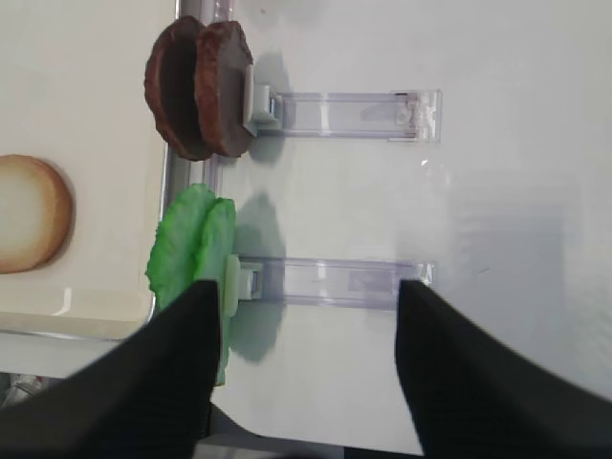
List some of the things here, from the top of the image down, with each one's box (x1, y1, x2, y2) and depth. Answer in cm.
1. beige tray: [0, 0, 176, 339], 38.6 cm
2. brown toy patty: [144, 16, 213, 161], 28.2 cm
3. brown toy patty: [195, 21, 253, 158], 27.9 cm
4. clear plastic rail: [259, 91, 441, 142], 34.5 cm
5. clear plastic rail: [240, 256, 434, 311], 34.0 cm

